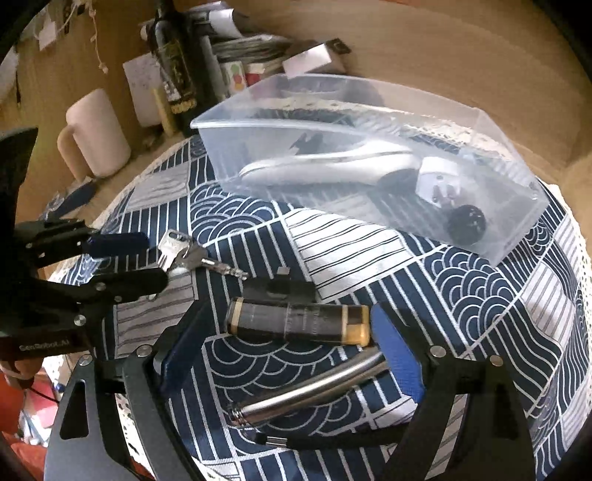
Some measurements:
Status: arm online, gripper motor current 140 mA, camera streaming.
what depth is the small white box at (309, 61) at I'd estimate 24.0 cm.
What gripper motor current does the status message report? The reported gripper motor current is 140 mA.
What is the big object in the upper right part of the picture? It is a clear plastic bin with a few items inside.
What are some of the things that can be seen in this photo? There are a clear plastic bin, a pink mug, a dark bottle, keys, a battery-like cylinder, a silver cylinder and a patterned cloth.
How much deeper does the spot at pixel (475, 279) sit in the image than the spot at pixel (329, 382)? Depth difference is 3.1 cm.
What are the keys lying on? The keys are lying on the navy and white patterned cloth.
